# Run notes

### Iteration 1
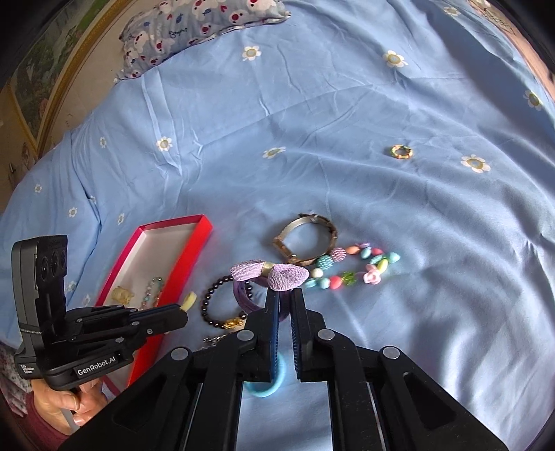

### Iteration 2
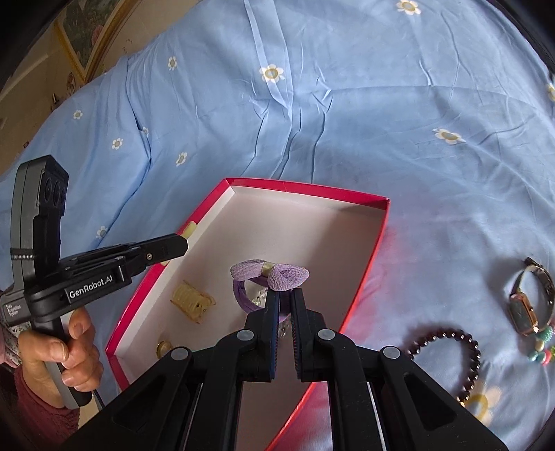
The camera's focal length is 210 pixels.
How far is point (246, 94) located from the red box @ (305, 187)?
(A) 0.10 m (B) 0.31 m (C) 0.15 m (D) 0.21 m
(B)
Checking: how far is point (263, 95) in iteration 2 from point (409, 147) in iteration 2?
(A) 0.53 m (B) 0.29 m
(B)
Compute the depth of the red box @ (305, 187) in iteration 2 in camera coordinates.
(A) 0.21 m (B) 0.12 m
(A)
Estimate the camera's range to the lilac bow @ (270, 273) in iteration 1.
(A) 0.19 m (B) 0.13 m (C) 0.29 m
(B)
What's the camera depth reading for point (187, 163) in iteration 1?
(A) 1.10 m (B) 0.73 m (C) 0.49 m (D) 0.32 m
(C)
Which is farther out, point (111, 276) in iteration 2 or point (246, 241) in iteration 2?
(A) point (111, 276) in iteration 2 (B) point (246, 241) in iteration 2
(B)
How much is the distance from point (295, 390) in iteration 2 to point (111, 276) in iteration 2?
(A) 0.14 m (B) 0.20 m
(A)
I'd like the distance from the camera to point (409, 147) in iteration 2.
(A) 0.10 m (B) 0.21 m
(B)
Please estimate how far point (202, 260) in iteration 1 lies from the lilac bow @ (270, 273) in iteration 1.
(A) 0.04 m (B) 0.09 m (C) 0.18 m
(C)
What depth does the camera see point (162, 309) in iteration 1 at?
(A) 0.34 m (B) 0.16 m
(B)
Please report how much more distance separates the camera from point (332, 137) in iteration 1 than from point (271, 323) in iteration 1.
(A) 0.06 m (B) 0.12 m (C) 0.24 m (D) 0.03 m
(C)
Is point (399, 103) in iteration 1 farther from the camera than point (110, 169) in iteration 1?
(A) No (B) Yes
(A)
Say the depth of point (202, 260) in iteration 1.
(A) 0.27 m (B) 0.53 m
(A)
